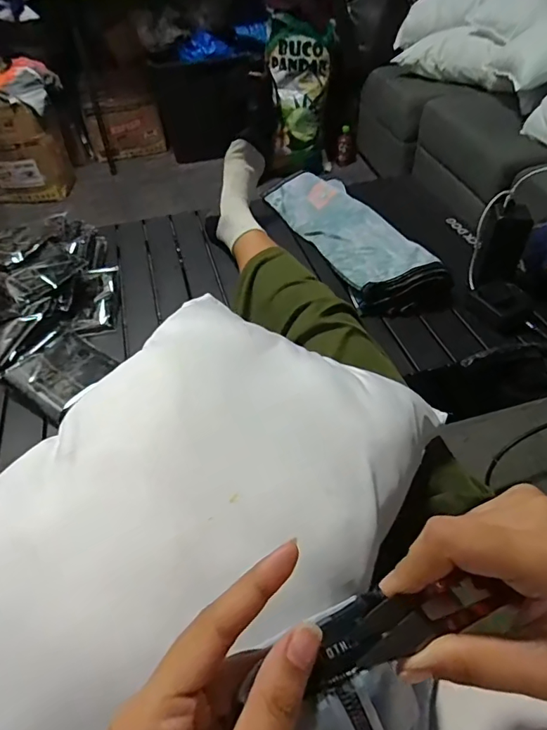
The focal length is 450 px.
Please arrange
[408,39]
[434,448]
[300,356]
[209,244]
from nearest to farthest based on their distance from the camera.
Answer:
[300,356] < [434,448] < [209,244] < [408,39]

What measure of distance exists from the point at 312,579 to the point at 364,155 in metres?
2.075

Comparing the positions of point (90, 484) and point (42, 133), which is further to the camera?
point (42, 133)

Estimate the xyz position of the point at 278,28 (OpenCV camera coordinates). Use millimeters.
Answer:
(18, -1308, 1764)

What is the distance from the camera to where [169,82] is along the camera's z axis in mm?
2026

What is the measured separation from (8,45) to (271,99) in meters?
1.399

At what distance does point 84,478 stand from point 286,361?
0.199 meters

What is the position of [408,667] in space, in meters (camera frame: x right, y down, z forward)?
(0.053, 0.119, 0.178)

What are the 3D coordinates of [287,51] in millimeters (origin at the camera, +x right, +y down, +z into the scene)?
(56, -1223, 1772)

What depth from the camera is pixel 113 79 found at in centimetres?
211.9

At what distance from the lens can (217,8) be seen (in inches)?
76.97

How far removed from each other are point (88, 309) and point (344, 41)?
173.5 cm

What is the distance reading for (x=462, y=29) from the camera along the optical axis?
5.193 ft

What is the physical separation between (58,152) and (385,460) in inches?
84.22

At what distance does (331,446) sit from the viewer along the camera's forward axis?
1.157 feet

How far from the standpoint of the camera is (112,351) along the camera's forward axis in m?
0.709

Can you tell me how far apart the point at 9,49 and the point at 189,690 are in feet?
9.616

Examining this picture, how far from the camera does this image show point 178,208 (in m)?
2.047

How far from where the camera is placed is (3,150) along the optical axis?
1870 mm

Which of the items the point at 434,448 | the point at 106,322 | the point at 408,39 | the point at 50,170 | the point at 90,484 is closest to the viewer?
the point at 90,484

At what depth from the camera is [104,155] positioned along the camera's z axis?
2254mm

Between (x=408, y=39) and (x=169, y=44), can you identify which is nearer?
(x=408, y=39)
